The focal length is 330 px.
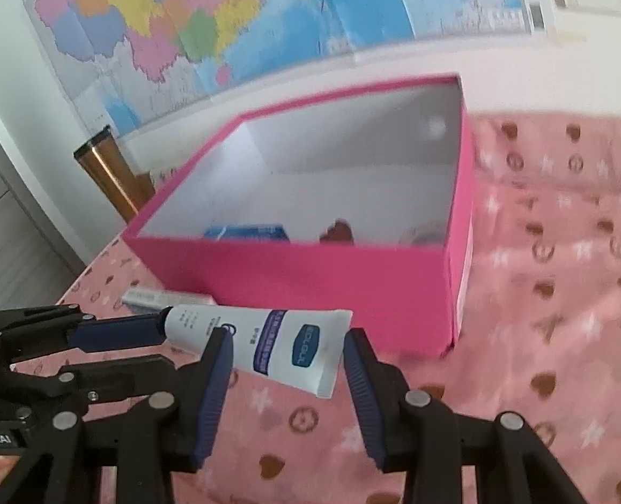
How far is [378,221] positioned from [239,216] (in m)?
0.194

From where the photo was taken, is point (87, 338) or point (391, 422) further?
point (87, 338)

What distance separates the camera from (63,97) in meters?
0.598

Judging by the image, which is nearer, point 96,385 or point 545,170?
point 96,385

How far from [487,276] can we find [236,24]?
0.412 meters

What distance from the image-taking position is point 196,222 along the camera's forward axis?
0.368m

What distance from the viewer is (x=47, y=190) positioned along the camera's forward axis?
42.68 inches

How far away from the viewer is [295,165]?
44.8cm

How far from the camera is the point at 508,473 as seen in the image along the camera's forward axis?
48 mm

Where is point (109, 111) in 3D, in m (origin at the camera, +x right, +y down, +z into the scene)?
(-0.428, -0.308, 0.570)

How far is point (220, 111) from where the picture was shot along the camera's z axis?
0.471 metres

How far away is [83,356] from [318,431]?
31.6cm

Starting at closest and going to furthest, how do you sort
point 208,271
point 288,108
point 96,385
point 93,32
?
point 96,385 < point 208,271 < point 288,108 < point 93,32

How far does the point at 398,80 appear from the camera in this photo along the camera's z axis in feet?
0.989

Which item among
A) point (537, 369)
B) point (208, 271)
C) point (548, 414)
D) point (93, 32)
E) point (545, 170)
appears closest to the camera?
point (548, 414)

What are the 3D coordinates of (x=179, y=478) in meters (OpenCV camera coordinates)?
(-0.093, 0.169, 0.187)

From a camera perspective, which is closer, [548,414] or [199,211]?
[548,414]

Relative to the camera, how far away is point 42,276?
3.640 ft

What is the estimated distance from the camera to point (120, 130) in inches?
23.60

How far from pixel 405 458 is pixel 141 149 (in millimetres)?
724

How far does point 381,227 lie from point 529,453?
0.269 metres

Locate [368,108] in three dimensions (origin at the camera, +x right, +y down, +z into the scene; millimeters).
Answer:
(66, -159, 340)

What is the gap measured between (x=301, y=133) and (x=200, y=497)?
396 millimetres
